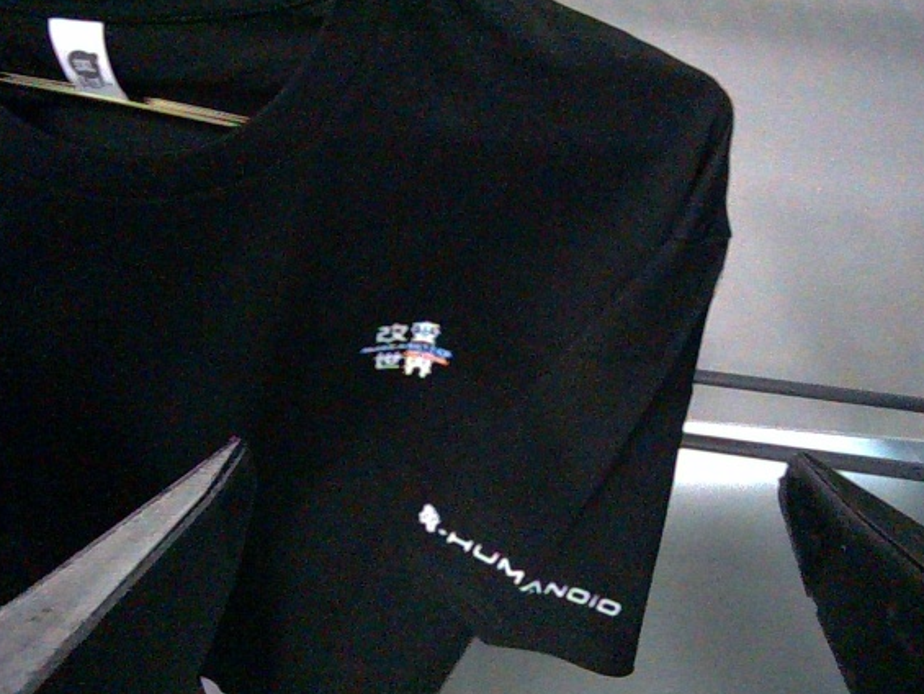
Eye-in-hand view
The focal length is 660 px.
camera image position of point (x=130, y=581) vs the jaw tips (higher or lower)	Lower.
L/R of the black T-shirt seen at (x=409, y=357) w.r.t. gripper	Left.
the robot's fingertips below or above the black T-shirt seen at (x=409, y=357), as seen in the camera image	Below.
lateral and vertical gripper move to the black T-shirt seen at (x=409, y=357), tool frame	Left by 3 cm / down by 8 cm.
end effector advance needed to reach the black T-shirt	17 cm.
